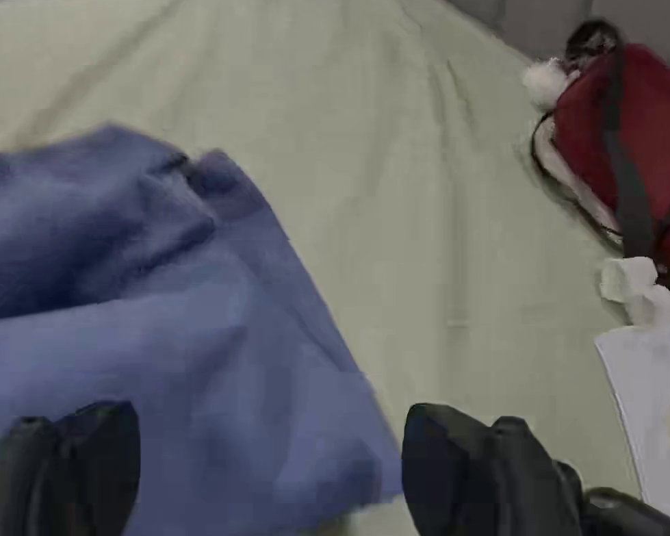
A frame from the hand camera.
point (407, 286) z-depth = 201 millimeters
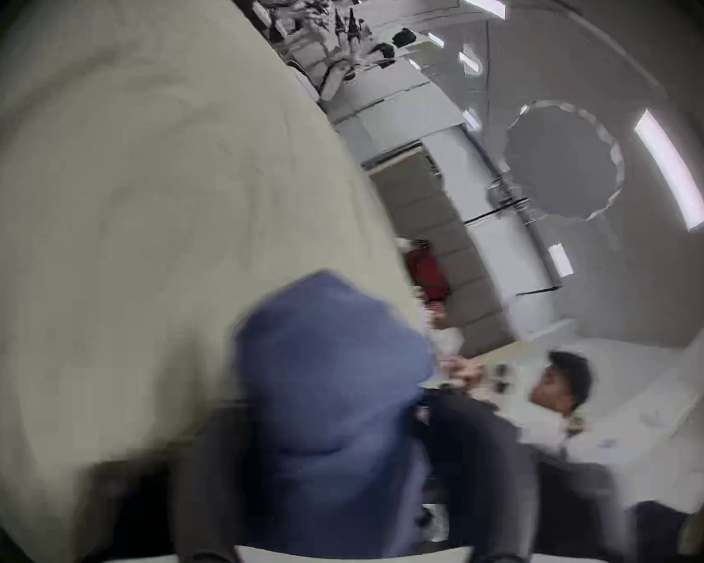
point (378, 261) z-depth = 494 millimeters
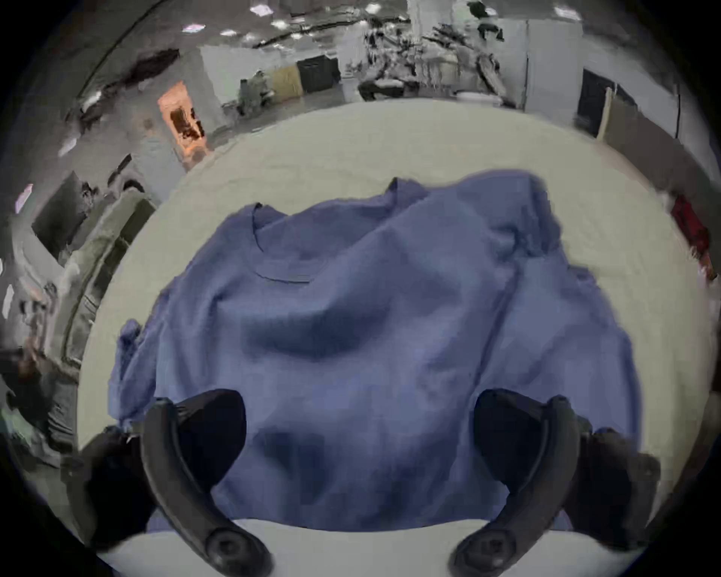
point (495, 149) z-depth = 236 millimeters
